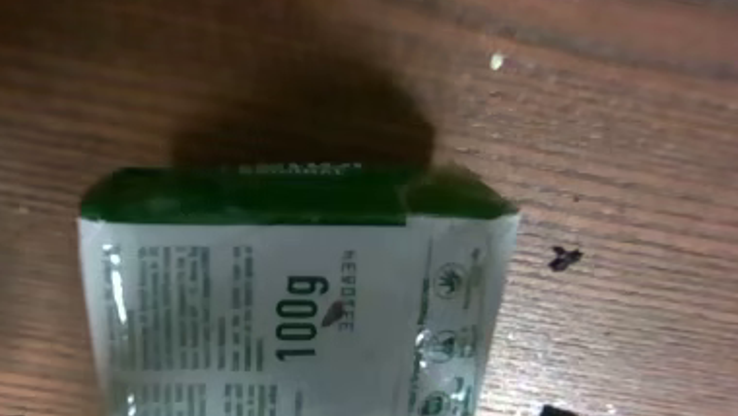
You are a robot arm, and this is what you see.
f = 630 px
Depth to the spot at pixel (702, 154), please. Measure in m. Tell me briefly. The camera is 0.117m from the spot at pixel (702, 154).
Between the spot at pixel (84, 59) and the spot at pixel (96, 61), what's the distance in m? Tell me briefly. About 0.002m, straight-line.
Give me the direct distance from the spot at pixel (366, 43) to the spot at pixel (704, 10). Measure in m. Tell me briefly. Estimated: 0.054m.
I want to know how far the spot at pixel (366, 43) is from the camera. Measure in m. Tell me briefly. Somewhere near 0.101m.
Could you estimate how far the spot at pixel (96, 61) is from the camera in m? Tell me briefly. It's about 0.092m away.
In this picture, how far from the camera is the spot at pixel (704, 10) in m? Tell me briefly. 0.110m, roughly.
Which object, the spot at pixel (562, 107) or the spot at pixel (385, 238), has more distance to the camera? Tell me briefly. It's the spot at pixel (562, 107).
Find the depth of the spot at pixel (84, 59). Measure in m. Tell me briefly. 0.092m from the camera.
